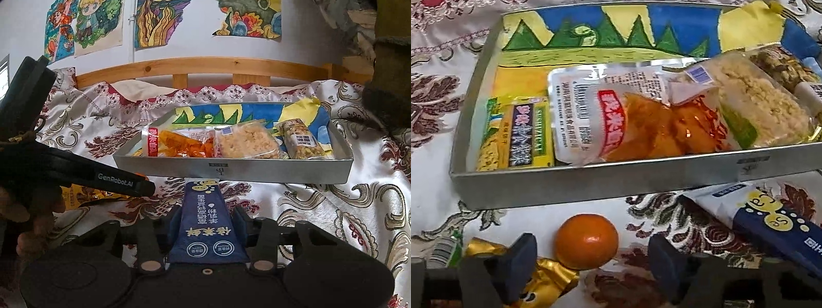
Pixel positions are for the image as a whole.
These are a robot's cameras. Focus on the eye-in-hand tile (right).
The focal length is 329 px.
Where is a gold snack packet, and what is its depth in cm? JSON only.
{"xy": [541, 291], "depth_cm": 15.3}
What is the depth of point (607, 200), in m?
0.202
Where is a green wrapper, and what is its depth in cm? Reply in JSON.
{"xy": [449, 249], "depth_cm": 16.6}
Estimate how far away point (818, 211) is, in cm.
17.1
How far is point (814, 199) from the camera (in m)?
0.182
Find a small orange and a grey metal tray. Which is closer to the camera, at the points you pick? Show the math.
Small orange: pixel (586, 240), depth ≈ 16.0 cm
Grey metal tray: pixel (679, 172), depth ≈ 18.8 cm
Compare the depths: 16.0 < 18.8
Closer to the camera: small orange
